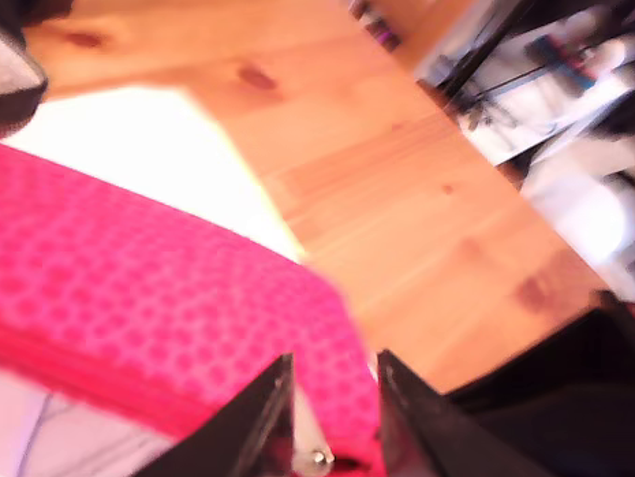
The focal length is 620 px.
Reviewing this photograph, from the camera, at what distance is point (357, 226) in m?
0.37

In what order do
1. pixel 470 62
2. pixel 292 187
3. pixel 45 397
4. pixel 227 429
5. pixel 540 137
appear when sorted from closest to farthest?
pixel 227 429
pixel 45 397
pixel 292 187
pixel 470 62
pixel 540 137

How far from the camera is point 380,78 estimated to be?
19.17 inches

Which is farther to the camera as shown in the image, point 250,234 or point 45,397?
point 250,234

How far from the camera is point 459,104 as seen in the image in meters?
1.27

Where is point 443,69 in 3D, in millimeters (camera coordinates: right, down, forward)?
(253, -341, 1245)

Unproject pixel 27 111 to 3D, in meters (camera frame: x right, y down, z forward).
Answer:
(-0.136, -0.060, 0.290)

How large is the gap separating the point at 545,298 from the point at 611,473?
25.5 centimetres

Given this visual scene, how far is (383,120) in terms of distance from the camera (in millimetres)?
453

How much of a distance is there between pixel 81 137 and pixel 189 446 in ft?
0.82

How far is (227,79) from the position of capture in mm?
394

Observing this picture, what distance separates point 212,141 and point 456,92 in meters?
0.96

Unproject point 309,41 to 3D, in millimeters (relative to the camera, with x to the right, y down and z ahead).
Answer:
(-6, -150, 470)

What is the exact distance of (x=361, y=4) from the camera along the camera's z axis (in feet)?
2.02

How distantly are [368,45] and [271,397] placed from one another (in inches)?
17.53

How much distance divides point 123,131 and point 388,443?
256 millimetres

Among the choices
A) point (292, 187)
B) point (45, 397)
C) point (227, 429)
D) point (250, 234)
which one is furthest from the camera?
point (292, 187)

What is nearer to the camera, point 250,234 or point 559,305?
point 250,234

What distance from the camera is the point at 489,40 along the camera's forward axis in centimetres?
109.7

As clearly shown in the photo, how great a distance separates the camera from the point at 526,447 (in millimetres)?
176

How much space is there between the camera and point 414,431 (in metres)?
0.10

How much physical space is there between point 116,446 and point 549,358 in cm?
15.7

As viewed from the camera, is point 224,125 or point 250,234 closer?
point 250,234
